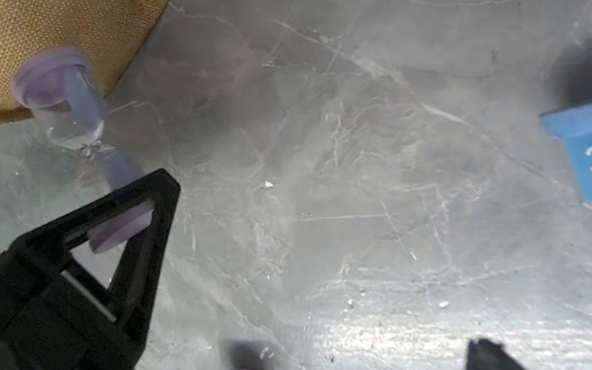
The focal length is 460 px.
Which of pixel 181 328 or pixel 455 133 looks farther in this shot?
pixel 181 328

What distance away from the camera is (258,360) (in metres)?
0.351

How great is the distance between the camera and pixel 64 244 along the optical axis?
0.187 meters

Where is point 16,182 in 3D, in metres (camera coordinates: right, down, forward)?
(-0.335, -0.001, 0.507)

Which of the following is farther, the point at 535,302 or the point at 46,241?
the point at 535,302

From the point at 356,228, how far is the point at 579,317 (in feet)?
0.355

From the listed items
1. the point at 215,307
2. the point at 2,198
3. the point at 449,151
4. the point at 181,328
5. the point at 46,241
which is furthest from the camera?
the point at 2,198

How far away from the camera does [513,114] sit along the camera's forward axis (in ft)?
0.788

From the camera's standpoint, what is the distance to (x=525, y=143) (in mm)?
240

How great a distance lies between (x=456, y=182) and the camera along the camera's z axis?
26.0cm

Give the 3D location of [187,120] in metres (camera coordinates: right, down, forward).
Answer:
(-0.086, -0.048, 0.348)

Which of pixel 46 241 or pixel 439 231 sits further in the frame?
pixel 439 231

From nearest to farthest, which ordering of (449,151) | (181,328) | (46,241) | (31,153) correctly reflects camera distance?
(46,241), (449,151), (181,328), (31,153)

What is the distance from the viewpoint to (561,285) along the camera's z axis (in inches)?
9.70

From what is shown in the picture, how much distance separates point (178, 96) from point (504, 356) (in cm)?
30.0

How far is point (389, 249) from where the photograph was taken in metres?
0.285

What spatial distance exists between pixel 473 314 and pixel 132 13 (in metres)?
0.288

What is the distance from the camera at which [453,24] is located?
0.244 meters

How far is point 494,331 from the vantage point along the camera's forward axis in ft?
0.870

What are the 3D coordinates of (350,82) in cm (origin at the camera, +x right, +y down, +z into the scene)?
(3.1, -5.8, 27.7)

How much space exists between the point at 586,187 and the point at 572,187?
0.102 ft

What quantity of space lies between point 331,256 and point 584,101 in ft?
0.505

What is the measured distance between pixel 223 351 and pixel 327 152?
6.83 inches
